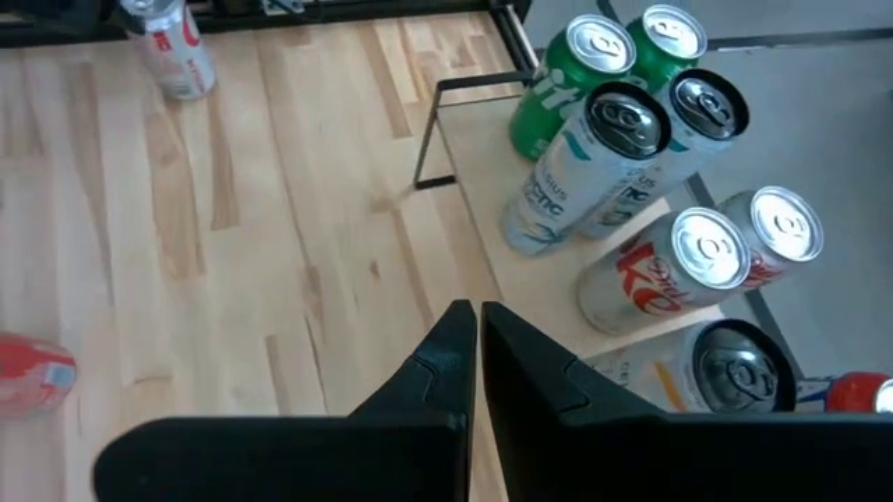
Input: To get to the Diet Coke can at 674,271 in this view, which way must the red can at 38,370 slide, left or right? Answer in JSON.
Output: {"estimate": "right"}
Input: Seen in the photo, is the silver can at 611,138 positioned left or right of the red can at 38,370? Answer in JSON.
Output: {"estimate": "right"}
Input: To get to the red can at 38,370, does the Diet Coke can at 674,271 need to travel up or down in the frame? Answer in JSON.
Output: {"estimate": "down"}
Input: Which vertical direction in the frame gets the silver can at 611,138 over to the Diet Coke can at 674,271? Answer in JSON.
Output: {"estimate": "down"}
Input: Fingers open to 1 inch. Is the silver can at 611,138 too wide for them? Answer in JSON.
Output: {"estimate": true}
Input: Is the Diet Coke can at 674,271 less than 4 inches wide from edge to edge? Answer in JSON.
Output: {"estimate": true}
